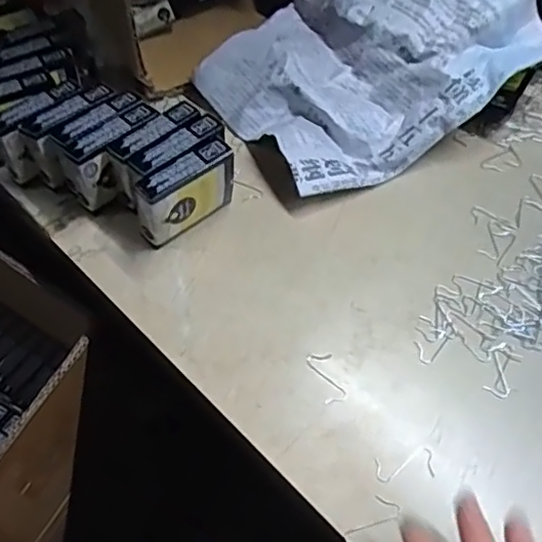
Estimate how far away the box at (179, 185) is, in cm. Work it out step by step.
Edge pixels: (138, 220), (234, 161)
True size ≈ 7.9 cm
Size in the image = √((234 − 138)² + (220 − 161)²) = 113 px
Focal length ≈ 610 px
Depth = focal length × true size ÷ size in the image = 610 × 7.9 ÷ 113 = 42.6 cm
